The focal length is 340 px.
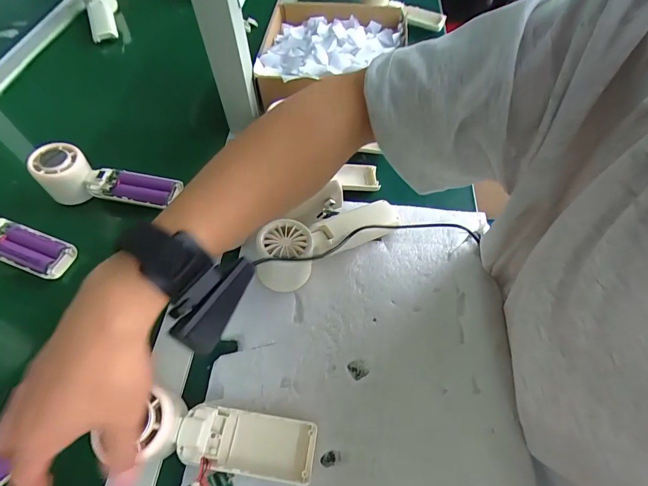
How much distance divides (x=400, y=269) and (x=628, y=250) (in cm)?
20.3

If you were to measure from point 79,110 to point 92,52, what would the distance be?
7.10 inches

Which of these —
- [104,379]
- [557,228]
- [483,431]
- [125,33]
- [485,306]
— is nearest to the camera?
[104,379]

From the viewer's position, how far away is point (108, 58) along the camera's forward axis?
25.48 inches

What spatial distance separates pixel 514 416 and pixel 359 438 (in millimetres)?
135

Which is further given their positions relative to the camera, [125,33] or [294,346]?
[125,33]

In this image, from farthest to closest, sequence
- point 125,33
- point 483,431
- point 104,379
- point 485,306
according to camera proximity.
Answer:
point 125,33 > point 485,306 > point 483,431 > point 104,379

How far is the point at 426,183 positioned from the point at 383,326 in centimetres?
14.4

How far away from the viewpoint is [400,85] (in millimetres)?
237

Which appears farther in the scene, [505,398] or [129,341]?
[505,398]

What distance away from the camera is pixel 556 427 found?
0.742ft

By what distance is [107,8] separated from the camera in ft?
2.124

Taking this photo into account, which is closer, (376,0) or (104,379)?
(104,379)

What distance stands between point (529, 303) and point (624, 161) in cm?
11.9

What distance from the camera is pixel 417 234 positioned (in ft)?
1.295

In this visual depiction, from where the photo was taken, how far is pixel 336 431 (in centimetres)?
29.2

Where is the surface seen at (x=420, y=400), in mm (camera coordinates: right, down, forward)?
(86, 140, 302)

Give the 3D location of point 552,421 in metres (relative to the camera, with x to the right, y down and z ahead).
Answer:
(0.155, 0.120, 0.230)

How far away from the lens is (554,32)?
193 mm

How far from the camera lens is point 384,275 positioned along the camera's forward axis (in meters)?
0.365

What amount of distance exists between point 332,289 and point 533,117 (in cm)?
22.8

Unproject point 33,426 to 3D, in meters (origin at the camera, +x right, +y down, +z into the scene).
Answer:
(-0.160, 0.102, 0.188)

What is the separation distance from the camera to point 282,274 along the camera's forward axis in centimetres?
35.1
